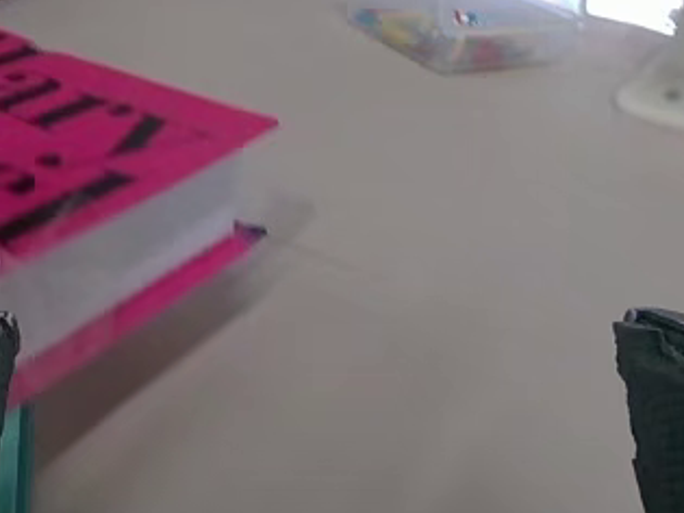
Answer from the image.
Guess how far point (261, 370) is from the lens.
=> 21.2 cm
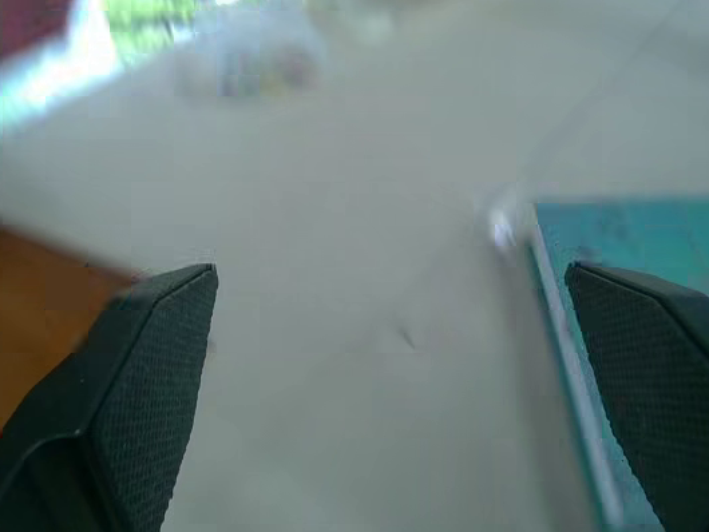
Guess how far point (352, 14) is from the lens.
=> 53.4 cm
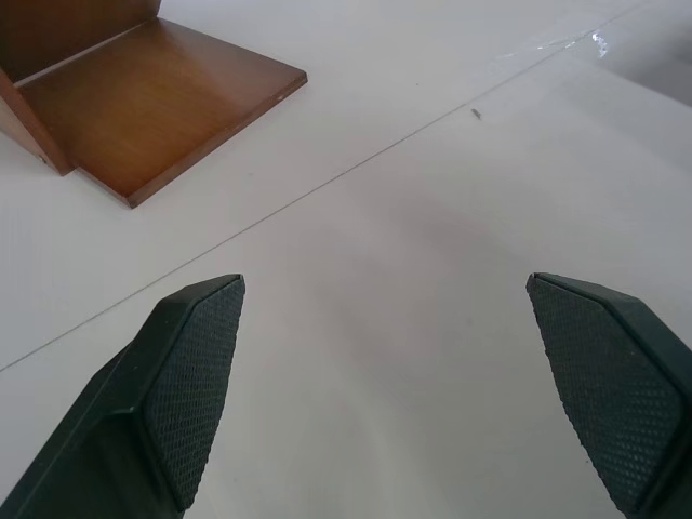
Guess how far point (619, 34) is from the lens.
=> 33.6 cm
